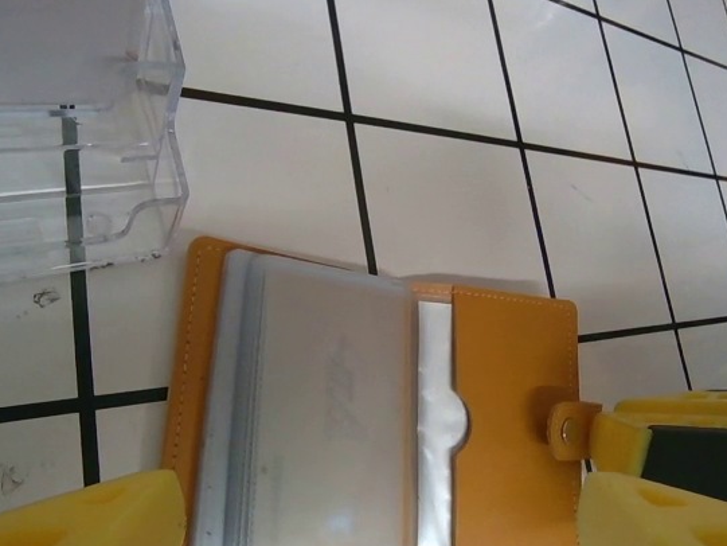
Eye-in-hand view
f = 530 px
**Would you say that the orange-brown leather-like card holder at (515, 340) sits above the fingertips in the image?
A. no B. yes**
B. yes

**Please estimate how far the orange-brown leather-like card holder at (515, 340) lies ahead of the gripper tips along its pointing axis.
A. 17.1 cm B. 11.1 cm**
B. 11.1 cm

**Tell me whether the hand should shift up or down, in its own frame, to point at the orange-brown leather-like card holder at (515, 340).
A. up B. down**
B. down

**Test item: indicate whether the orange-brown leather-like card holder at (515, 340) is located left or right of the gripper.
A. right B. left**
A. right

